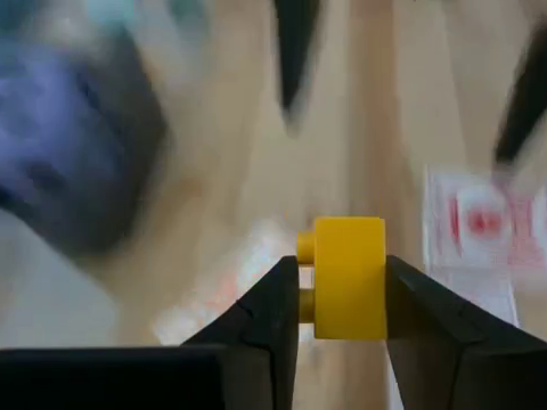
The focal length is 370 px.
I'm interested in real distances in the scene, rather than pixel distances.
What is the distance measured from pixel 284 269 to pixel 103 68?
0.199 metres

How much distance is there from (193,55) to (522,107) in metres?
0.284

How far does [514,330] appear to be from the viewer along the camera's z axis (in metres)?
0.059

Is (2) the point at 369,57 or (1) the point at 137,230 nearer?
(1) the point at 137,230

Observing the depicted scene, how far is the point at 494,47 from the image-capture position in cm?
28.2

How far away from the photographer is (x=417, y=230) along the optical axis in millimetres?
222

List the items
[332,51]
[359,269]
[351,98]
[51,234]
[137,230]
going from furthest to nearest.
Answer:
1. [332,51]
2. [351,98]
3. [137,230]
4. [51,234]
5. [359,269]

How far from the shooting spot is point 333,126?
0.887 ft

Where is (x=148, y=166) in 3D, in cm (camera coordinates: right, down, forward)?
(-8.6, -2.6, 26.5)

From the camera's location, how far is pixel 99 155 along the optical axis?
0.218 m

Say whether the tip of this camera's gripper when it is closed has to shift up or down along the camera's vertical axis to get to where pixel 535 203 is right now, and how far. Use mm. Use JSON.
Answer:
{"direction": "up", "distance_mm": 21}

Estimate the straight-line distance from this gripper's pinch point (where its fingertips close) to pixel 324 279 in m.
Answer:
0.017

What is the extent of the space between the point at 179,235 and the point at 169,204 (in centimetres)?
2.6

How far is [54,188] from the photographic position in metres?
0.208

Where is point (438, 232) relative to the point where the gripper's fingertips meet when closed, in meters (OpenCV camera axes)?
(0.075, -0.004, 0.098)

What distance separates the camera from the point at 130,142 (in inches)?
9.52

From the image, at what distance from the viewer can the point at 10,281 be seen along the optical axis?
0.818 ft

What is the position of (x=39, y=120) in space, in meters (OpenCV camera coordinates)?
(-0.119, -0.043, 0.199)

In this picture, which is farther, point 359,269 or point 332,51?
point 332,51

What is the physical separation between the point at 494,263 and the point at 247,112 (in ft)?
0.659

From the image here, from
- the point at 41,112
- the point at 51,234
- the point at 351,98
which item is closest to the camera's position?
the point at 41,112

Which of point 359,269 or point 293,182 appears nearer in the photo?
point 359,269

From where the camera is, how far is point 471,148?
24.2 cm

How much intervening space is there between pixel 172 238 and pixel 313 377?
124 mm

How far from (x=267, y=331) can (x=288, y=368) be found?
18 mm

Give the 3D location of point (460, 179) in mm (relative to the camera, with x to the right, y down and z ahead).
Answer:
(123, -17, 231)

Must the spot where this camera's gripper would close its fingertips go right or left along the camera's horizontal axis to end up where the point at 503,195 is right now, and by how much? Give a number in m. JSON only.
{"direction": "right", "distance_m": 0.121}
